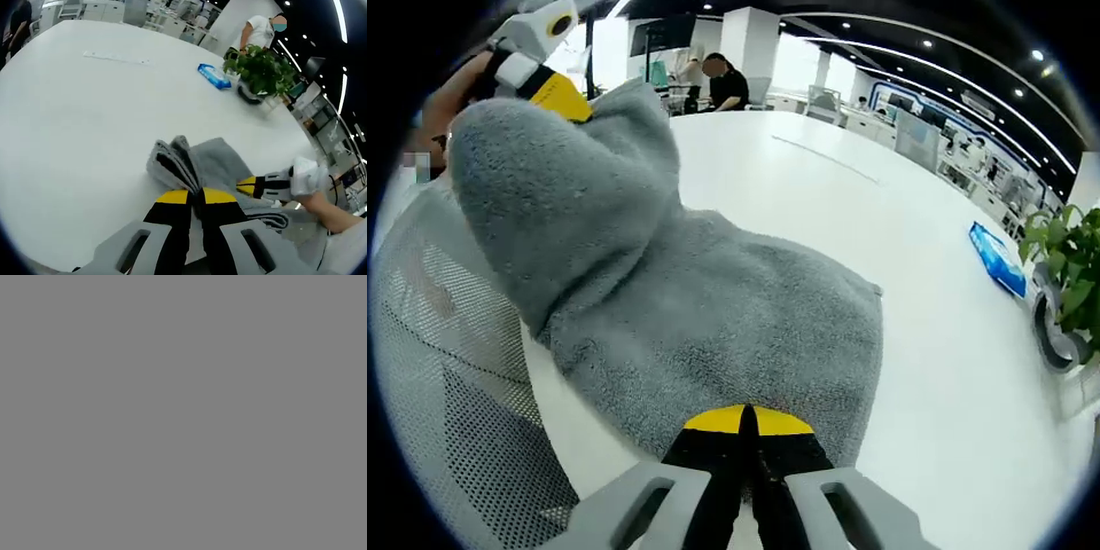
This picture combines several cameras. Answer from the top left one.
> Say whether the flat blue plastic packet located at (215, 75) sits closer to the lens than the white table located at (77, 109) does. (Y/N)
N.
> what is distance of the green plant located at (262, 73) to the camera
I'd say 519 mm.
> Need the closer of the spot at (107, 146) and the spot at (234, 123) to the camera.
The spot at (107, 146) is closer to the camera.
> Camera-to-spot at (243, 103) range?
624 mm or so.
